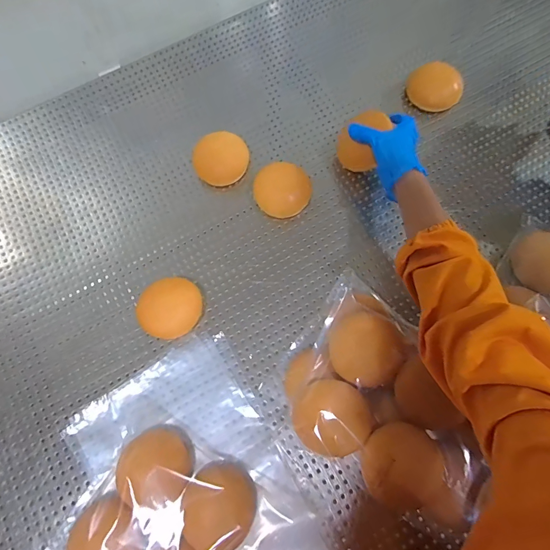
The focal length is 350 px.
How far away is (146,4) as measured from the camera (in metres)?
1.115

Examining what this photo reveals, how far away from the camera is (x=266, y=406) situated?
0.527 meters

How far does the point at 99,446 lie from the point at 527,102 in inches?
37.09

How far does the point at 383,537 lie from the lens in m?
0.463

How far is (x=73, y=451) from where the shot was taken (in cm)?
51.8

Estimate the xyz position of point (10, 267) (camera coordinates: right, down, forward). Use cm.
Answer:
(-46.3, -1.3, 61.8)

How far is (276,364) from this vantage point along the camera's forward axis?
1.789 feet

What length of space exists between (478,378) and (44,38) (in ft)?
4.649

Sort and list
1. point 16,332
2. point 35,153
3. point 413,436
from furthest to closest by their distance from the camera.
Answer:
point 35,153, point 16,332, point 413,436

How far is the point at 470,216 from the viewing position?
1.931 feet

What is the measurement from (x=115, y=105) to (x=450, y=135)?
639 mm

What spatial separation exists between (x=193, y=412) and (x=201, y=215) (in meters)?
0.325

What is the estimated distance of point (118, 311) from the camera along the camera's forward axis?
0.587m

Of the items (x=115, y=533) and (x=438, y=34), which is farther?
(x=438, y=34)

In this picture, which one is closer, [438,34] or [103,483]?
[103,483]

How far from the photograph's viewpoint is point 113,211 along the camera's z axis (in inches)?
25.21

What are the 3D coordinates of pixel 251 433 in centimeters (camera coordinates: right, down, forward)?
(-3.4, 23.4, 51.9)

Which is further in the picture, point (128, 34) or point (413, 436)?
point (128, 34)

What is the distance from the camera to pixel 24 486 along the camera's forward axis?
1.668 feet

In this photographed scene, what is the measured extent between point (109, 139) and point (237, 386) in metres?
0.522

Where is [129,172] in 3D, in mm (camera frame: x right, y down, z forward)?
(-270, -190, 656)

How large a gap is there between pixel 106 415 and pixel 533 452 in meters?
0.527

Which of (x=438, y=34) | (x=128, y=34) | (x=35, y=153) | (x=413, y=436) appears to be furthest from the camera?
(x=128, y=34)
